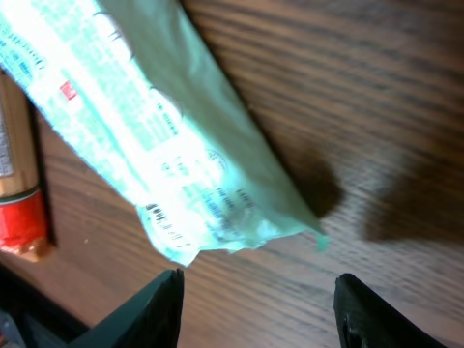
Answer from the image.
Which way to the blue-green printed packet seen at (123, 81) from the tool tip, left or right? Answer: Left.
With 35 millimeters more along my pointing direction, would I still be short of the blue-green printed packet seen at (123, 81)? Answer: no
